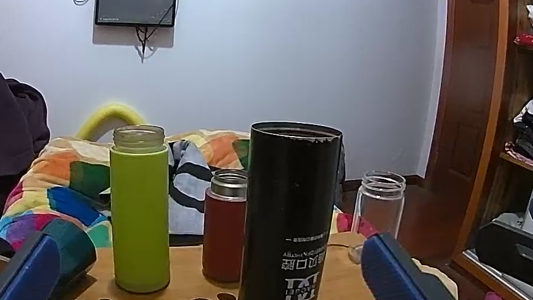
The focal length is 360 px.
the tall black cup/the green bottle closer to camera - The tall black cup.
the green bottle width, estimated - 60 mm.
